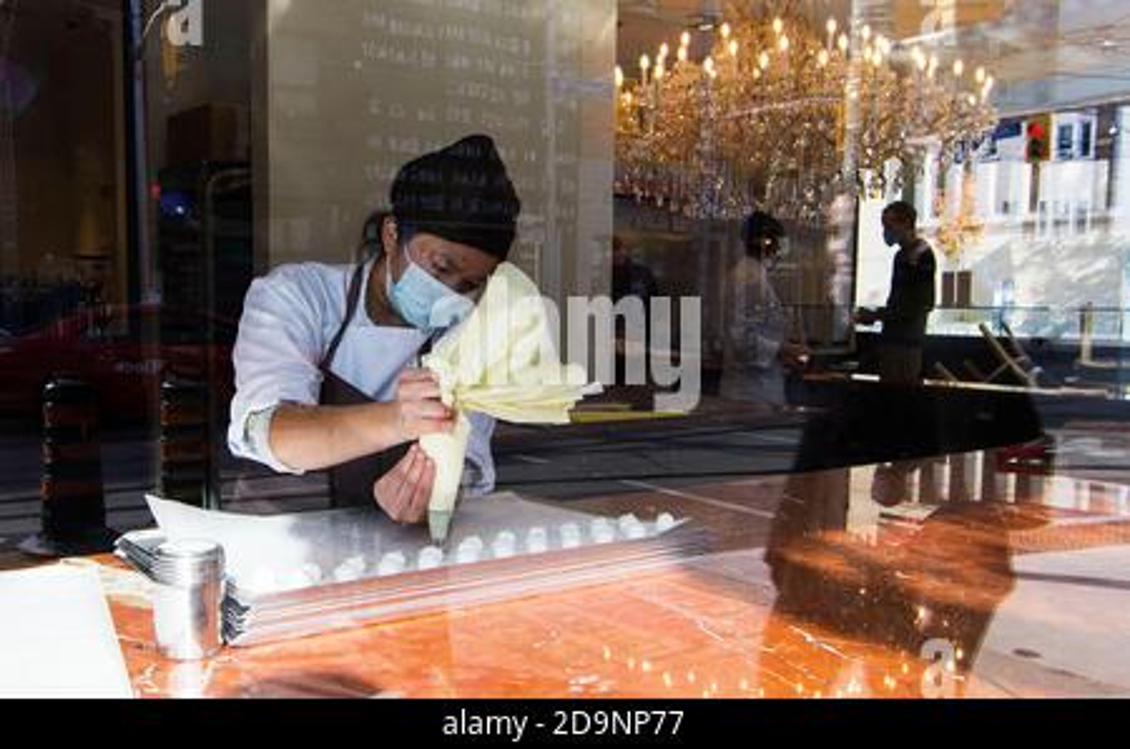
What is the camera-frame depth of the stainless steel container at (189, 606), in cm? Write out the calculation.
Edges: (190, 538), (186, 660)
Actual span across the view ≈ 12.0 cm
Span in pixels = sqrt((190 - 186)^2 + (660 - 538)^2) = 122 px
Focal length ≈ 990 px
Distance = focal length * actual span / span in pixels = 990 * 12.0 / 122 = 97.4 cm
